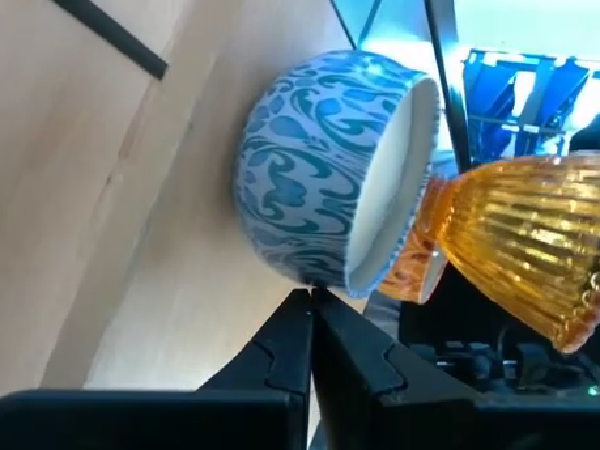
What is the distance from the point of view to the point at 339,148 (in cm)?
9.2

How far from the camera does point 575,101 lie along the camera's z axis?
3156 mm

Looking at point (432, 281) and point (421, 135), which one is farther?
point (432, 281)

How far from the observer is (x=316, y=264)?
0.330 ft

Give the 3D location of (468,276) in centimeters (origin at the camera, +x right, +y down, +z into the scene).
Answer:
(6.1, 1.9, 15.9)

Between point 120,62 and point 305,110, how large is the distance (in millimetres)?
181

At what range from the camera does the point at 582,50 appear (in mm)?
3071

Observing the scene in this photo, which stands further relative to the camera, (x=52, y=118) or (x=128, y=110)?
(x=128, y=110)

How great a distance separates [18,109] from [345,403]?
8.05 inches

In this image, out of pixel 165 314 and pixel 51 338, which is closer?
pixel 165 314

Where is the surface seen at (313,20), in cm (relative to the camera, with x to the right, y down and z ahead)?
(0.4, -5.9, 12.2)

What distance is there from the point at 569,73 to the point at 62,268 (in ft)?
12.213

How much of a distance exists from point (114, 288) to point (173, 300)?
20 millimetres

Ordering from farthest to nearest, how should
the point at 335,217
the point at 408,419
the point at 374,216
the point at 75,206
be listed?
the point at 75,206 → the point at 374,216 → the point at 335,217 → the point at 408,419

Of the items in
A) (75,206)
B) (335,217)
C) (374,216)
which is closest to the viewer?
(335,217)

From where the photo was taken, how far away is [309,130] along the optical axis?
94 mm

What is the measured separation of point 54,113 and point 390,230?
181 millimetres

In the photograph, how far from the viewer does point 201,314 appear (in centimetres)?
11.8

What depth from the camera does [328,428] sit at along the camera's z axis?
3.25 inches

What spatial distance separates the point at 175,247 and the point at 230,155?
1.08 inches

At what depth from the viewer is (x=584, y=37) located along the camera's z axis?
9.697 ft

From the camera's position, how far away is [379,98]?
0.094 metres

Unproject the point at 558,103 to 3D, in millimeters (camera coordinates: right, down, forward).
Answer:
(1849, -866, 3174)
